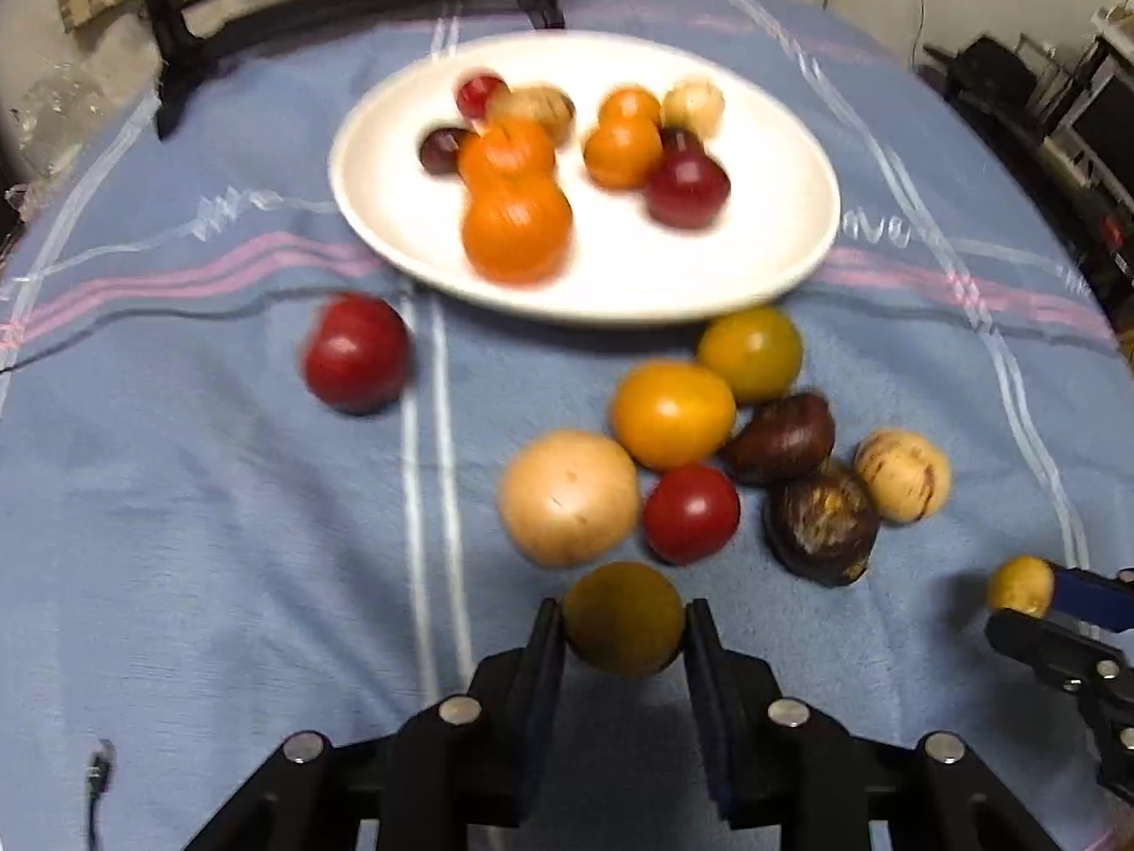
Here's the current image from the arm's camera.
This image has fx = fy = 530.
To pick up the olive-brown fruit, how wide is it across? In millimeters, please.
25 millimetres.
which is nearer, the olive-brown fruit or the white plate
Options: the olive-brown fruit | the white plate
the olive-brown fruit
